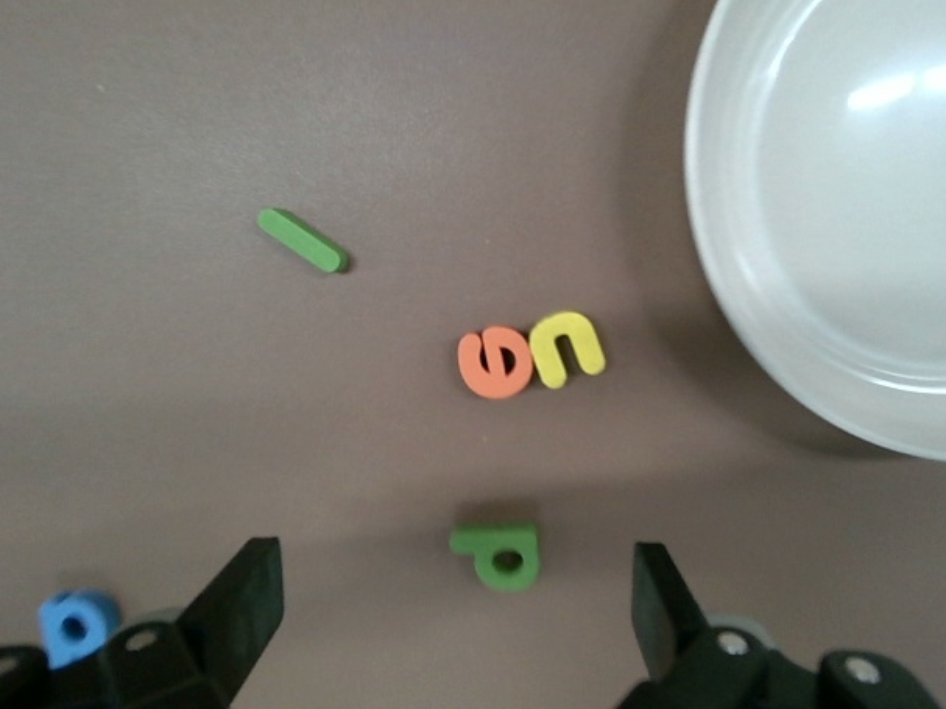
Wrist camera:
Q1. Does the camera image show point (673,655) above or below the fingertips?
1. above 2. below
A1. 2

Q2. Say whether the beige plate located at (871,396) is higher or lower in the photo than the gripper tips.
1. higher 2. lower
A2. 1

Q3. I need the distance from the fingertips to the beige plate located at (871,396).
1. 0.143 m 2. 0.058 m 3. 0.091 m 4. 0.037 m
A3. 1

